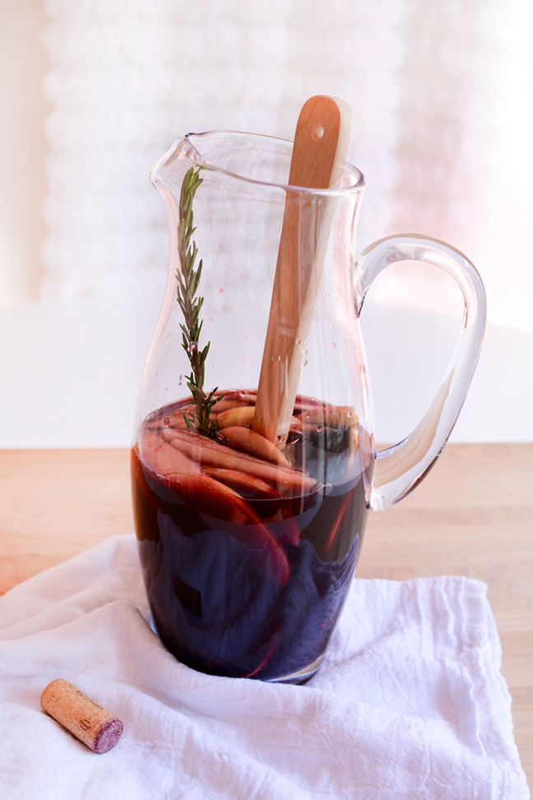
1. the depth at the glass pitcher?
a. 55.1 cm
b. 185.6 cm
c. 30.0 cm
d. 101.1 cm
a. 55.1 cm
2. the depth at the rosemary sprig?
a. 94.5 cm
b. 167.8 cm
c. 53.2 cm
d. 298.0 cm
c. 53.2 cm
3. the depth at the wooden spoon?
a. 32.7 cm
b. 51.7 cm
b. 51.7 cm
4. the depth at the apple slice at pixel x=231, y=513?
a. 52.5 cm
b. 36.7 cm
a. 52.5 cm
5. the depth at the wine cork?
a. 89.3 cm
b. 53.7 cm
b. 53.7 cm
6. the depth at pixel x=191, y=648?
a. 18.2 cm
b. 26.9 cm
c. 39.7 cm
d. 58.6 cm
d. 58.6 cm
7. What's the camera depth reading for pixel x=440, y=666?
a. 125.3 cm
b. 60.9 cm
b. 60.9 cm
